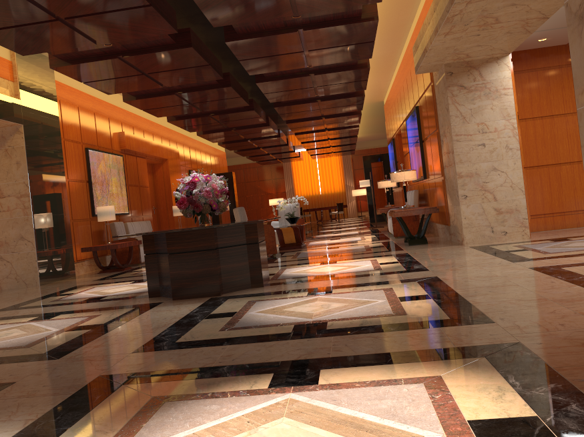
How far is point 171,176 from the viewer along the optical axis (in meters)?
17.9

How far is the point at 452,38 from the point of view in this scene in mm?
7437

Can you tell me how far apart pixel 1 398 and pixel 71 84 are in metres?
10.2

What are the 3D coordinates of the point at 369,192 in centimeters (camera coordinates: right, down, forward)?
(286, -98, 2193)

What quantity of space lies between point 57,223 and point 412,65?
763cm

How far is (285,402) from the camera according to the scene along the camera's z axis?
100 inches

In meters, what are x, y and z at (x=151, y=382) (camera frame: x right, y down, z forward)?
(-0.73, 0.85, 3.09)

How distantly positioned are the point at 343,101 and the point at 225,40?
20.9 ft

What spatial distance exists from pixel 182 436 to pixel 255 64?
8.24m

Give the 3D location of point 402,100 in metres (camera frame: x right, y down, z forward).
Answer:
(2.68, -2.88, 14.41)

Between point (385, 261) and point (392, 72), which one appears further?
point (392, 72)

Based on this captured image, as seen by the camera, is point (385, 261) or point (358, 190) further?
point (358, 190)

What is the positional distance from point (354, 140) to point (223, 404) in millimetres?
21635

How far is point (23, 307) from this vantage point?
23.1 feet

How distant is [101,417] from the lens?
2593mm

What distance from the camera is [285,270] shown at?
26.7ft

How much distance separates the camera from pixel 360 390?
8.55 ft

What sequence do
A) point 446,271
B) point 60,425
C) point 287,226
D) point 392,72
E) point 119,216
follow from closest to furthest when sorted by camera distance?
1. point 60,425
2. point 446,271
3. point 287,226
4. point 119,216
5. point 392,72

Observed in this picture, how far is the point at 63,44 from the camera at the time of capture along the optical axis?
7.54 meters

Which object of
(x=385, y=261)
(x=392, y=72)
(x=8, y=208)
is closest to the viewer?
(x=385, y=261)

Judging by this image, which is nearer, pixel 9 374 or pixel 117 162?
pixel 9 374

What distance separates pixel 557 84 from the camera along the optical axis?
32.1 feet

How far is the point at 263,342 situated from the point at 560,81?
26.8 ft
